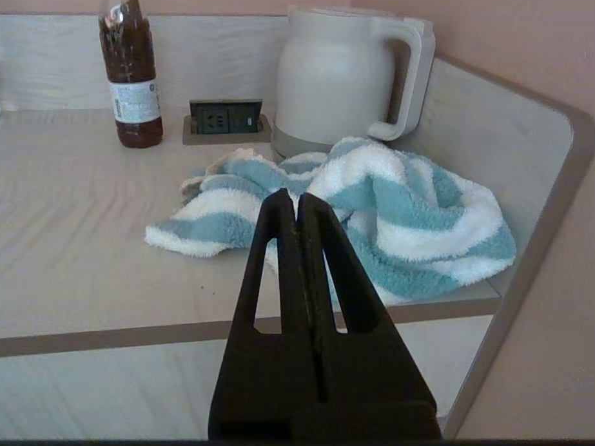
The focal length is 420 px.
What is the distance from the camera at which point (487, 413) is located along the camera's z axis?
427 millimetres

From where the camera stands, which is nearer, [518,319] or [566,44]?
[566,44]

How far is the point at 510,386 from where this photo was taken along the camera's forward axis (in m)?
0.393

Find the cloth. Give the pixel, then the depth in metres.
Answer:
[399,210], 0.295 metres

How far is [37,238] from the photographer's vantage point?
0.382 metres

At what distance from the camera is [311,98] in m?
0.478

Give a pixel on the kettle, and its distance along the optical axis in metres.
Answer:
[336, 80], 0.462 metres

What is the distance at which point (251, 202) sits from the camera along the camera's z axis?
385 millimetres

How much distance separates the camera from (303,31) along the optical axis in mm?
466

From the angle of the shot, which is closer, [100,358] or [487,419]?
[100,358]

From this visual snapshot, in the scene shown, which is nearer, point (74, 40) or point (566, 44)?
point (566, 44)

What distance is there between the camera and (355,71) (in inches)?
18.02

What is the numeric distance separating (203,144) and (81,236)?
0.258m

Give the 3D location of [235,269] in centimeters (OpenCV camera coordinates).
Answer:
(-5.6, 4.2, 36.5)

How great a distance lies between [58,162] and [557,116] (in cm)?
54.8

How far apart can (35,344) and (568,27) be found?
0.453 meters

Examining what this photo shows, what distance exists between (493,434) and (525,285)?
167mm

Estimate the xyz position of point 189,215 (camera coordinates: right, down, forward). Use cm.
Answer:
(-10.6, -0.7, 39.5)

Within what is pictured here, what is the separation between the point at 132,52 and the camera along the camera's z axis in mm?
505
